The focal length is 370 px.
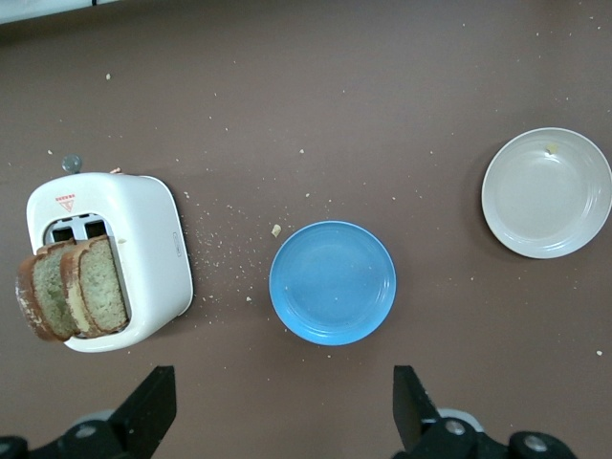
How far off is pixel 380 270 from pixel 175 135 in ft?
1.27

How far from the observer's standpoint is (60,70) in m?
0.58

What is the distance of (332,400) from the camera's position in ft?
2.03

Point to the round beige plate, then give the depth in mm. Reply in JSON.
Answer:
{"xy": [547, 192], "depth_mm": 564}

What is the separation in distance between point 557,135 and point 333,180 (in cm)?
34.5

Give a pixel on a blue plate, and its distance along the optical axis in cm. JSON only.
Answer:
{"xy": [333, 281], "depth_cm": 59.4}

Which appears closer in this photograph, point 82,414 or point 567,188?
point 567,188

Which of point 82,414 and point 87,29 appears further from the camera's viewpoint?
point 82,414

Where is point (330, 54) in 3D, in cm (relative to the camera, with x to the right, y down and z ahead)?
(3.3, -27.8, 57.1)

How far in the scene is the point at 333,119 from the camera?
579 mm

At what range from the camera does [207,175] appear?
59.2 centimetres

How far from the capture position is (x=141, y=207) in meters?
0.47

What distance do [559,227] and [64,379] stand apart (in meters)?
0.85

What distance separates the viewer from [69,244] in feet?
1.45

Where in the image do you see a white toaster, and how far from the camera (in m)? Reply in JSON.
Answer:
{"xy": [142, 244], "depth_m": 0.460}

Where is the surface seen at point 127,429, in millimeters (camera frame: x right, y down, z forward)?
(-56, 60, 113)

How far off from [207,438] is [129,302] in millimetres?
323

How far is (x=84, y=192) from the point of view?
43.8 centimetres

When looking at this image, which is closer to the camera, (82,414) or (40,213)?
(40,213)

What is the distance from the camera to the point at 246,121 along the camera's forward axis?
583 millimetres
